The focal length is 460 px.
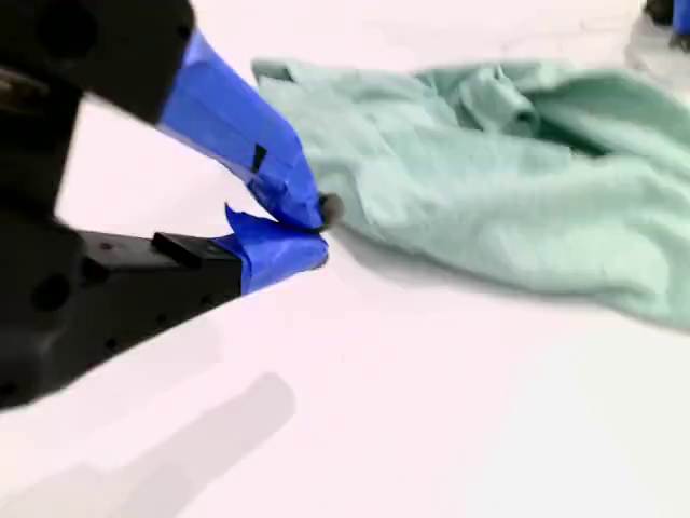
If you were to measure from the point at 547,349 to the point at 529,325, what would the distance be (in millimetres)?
11

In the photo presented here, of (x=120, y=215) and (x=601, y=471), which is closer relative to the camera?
(x=601, y=471)

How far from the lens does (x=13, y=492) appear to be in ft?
0.40

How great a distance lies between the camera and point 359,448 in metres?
0.13

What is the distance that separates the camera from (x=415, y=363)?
6.09 inches

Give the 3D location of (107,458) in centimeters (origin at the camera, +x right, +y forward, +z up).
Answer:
(-7.1, 13.0, -6.2)

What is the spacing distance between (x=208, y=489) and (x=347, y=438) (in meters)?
0.04

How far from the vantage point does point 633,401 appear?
142 millimetres

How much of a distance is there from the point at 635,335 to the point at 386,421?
92mm

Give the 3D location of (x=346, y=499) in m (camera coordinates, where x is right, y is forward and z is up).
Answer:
(-0.006, 0.121, -0.070)

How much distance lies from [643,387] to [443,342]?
0.200 ft

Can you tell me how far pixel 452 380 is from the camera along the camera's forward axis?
0.489ft

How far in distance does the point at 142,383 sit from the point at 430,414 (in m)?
0.09

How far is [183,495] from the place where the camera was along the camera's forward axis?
12.2 cm

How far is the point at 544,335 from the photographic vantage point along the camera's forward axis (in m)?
0.16

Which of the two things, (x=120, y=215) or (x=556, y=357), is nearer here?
(x=556, y=357)

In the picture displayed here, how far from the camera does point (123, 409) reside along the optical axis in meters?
0.14

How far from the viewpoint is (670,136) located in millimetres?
242

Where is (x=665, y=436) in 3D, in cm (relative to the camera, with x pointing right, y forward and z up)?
(8.3, 13.3, -5.8)

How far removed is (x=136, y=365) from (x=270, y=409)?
1.94 inches

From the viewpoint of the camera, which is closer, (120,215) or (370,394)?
(370,394)
